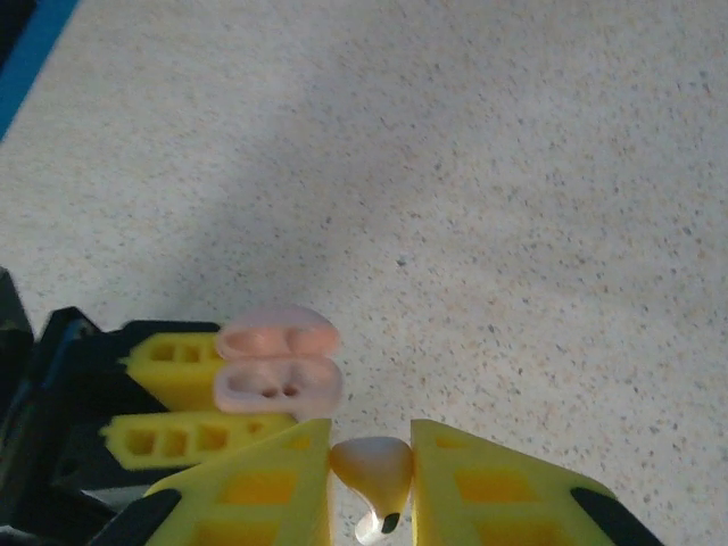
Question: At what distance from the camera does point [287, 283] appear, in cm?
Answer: The camera is 31.8 centimetres from point [287, 283].

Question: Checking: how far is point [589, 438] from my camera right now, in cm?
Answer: 23.8 centimetres.

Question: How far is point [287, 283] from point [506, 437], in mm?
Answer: It's about 174 millimetres.

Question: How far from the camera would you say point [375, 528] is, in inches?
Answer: Close to 3.6 inches.

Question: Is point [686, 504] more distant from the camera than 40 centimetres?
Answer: nope

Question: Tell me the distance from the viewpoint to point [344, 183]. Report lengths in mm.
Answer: Roughly 328 millimetres.

